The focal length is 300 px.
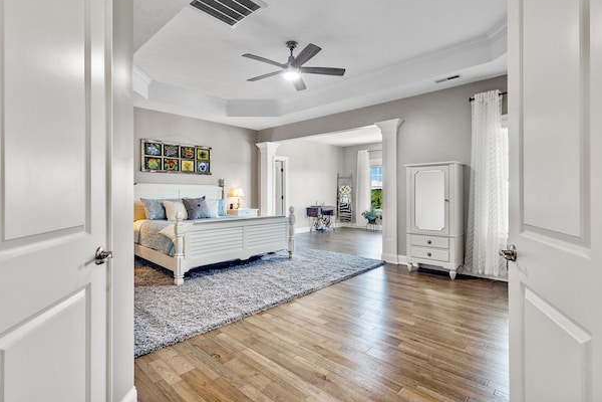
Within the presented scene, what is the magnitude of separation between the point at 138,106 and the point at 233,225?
9.58ft

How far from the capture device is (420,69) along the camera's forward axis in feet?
13.3

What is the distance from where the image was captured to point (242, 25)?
10.5 ft

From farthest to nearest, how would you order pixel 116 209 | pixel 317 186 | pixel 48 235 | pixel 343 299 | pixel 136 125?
pixel 317 186 > pixel 136 125 > pixel 343 299 > pixel 116 209 > pixel 48 235

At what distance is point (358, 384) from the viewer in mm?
1780

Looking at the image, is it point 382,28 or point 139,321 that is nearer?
point 139,321

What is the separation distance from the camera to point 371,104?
5109 mm

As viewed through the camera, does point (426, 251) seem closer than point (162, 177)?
Yes

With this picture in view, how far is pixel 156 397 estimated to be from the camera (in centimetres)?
163

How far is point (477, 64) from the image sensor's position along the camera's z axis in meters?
3.60

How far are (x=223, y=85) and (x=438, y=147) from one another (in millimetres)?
3600

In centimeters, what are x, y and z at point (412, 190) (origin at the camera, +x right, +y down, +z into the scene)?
(162, -15, 436)

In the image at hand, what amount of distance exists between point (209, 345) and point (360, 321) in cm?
130

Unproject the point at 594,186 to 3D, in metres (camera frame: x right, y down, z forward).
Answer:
(0.67, -0.03, 0.69)

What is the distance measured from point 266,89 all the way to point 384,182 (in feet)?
8.51

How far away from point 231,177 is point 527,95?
618 cm

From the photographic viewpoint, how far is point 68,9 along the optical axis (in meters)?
0.90

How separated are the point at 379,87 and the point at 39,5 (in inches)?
170

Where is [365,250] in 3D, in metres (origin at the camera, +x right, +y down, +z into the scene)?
(1.25, 0.97, 5.81)

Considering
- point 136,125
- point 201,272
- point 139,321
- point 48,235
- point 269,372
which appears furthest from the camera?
point 136,125

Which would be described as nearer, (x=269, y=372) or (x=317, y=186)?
(x=269, y=372)

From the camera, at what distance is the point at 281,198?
820 cm

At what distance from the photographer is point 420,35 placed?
11.3 feet
